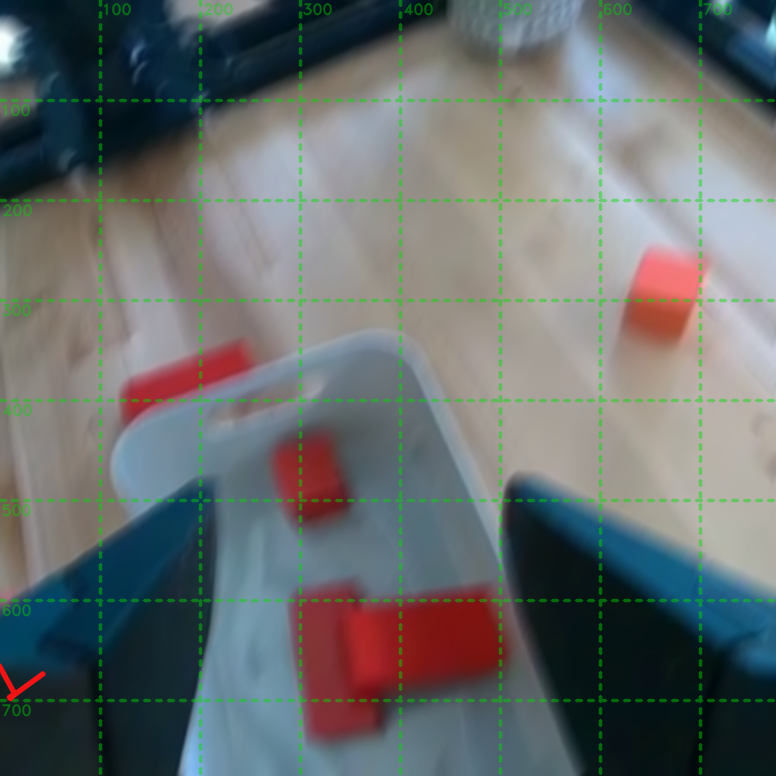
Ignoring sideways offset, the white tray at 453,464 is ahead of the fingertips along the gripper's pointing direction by 16 cm.
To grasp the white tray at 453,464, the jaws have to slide right.
